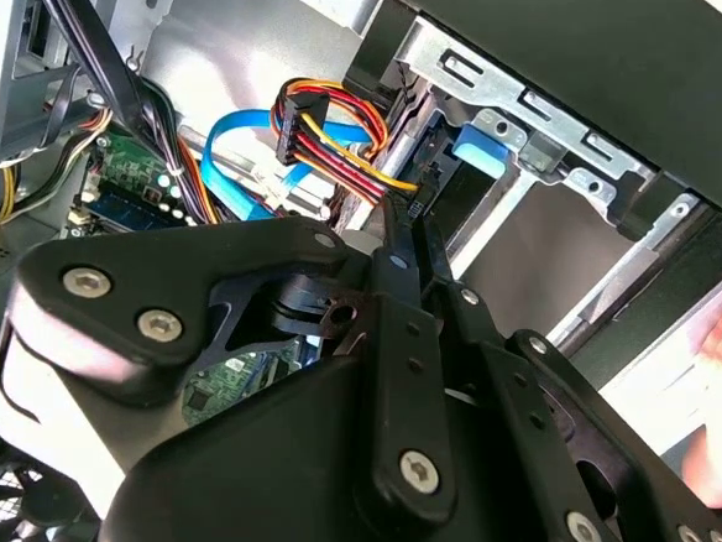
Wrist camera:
### Roughly how much farther back than pixel [404, 453] is pixel [526, 277]?
about 182 mm

### How far is pixel [362, 5] from me, looking through this camera?
about 122 mm

### Along the camera's depth axis, how much farther is pixel [318, 207] than pixel [615, 203]?
about 128 mm

### Between pixel [198, 26] and pixel [584, 488], what's the distance?
about 302 mm

### At what distance from the camera does pixel [584, 488] appear?
about 77 mm

### Give me the range from the camera to pixel [198, 26].
about 284 mm

### Using depth, how far is pixel [404, 453] from pixel [526, 277]?
about 199 mm

